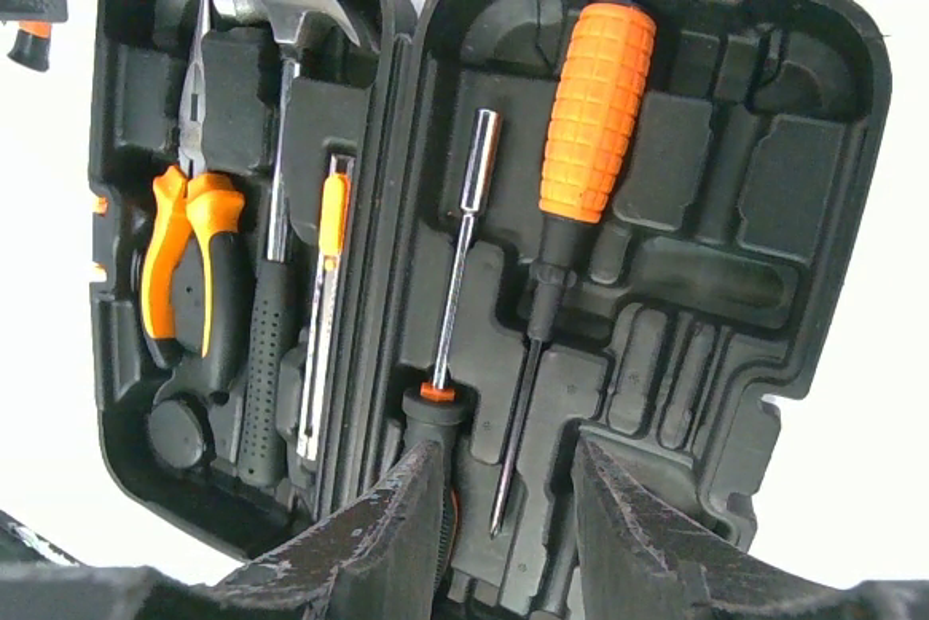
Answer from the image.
The separation between the fingertips and the hammer located at (x=273, y=321) measures 16 cm.
In the photo, the thick orange-handled screwdriver located at (x=595, y=110) is found to the right of the gripper.
To be in line with the black-handled driver located at (x=456, y=286), the fingertips should slide 2 cm left.
The gripper's remaining advance to be level with the thick orange-handled screwdriver located at (x=595, y=110) is 10 cm.
